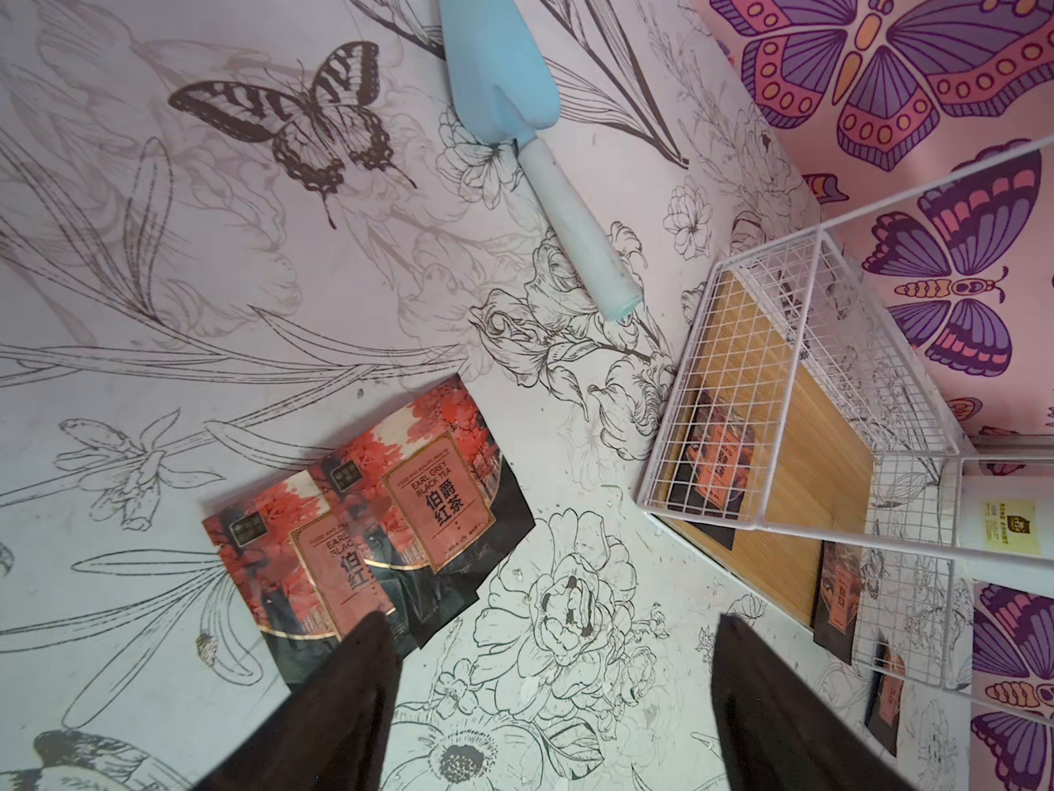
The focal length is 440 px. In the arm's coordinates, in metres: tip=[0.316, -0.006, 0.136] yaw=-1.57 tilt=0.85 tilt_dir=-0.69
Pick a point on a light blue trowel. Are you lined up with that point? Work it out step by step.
Light blue trowel: pixel (505, 91)
Where the gripper would land, going straight down: (397, 549)
Error right in the picture ≈ 0.047 m
Error up in the picture ≈ 0.224 m
Picture right, in the arm's axes = (cos(yaw), sin(yaw)) = (cos(-1.57), sin(-1.57)) = (0.001, -1.000)
Picture up, in the arm's axes = (-sin(yaw), cos(yaw)) = (1.000, 0.001)
Move = error right × picture right + error up × picture up = 0.047 × (0.001, -1.000) + 0.224 × (1.000, 0.001) = (0.224, -0.047) m
Goal = tip + move = (0.316, -0.006) + (0.224, -0.047) = (0.540, -0.053) m
Distance to move = √(0.224² + (-0.047)²) = 0.229 m
Lined up (within 0.02 m)? 0.229 ≥ 0.02, so no
